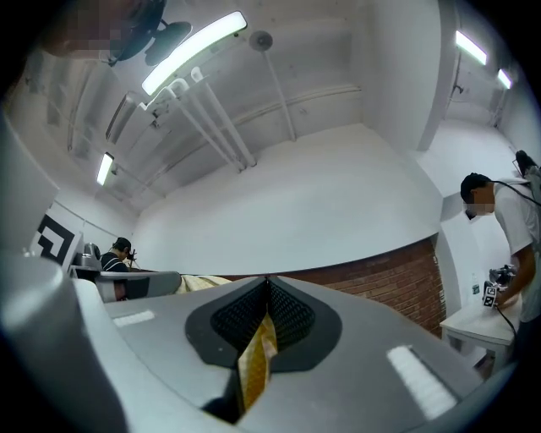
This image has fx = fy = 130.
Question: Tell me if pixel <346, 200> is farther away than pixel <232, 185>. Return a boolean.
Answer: false

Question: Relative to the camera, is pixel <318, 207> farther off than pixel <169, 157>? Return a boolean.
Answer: false

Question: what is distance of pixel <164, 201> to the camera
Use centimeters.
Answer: Maybe 244 cm.

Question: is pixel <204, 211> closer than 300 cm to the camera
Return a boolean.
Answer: true

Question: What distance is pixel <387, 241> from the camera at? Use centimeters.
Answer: It's about 75 cm away.

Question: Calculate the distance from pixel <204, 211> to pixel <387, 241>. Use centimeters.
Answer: ~202 cm

